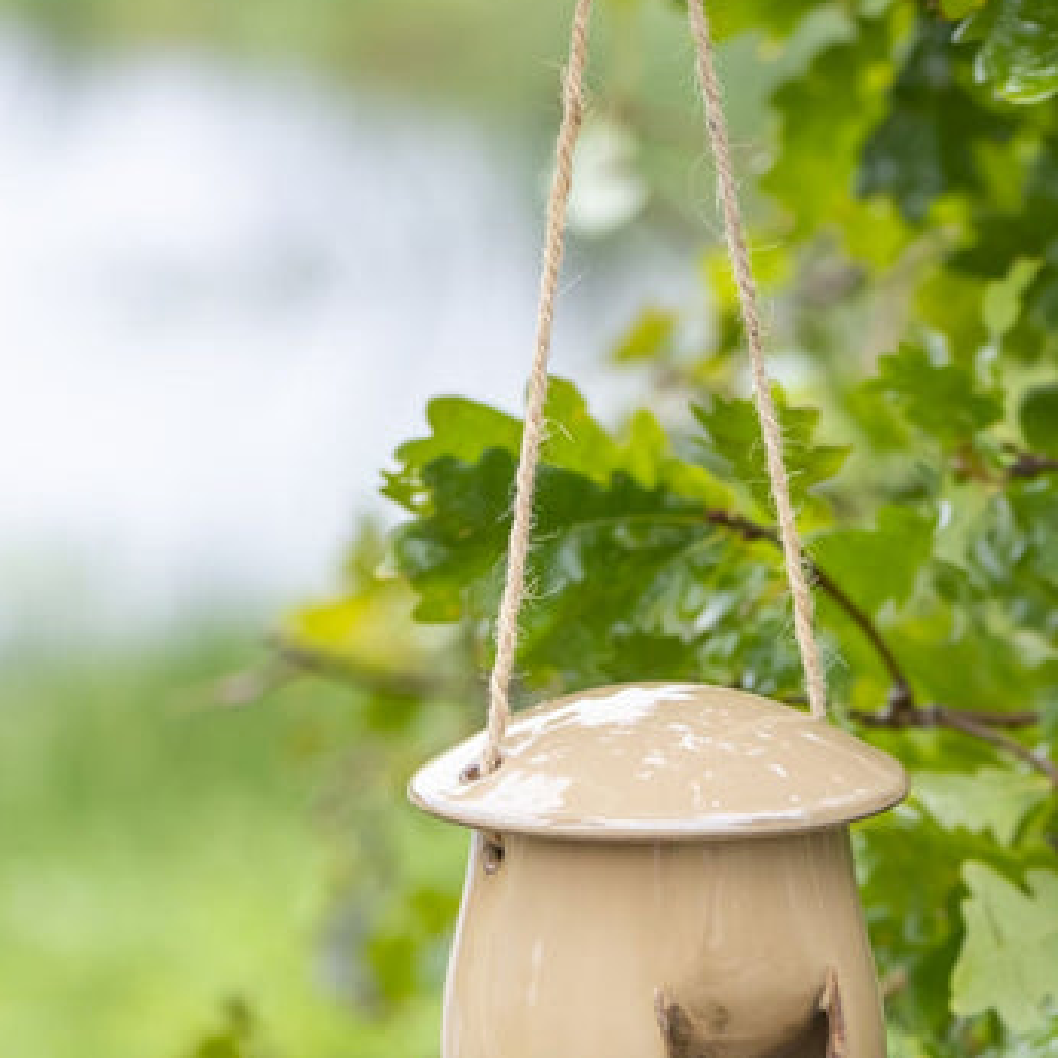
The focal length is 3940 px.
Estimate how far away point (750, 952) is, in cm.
125.8
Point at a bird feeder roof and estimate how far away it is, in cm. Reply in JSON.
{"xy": [658, 769], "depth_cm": 122.7}
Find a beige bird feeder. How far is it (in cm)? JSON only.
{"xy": [668, 897], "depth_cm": 124.8}
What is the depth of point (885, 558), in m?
1.51
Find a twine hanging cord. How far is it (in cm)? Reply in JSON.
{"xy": [554, 258], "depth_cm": 120.9}
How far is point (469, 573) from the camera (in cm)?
141.6
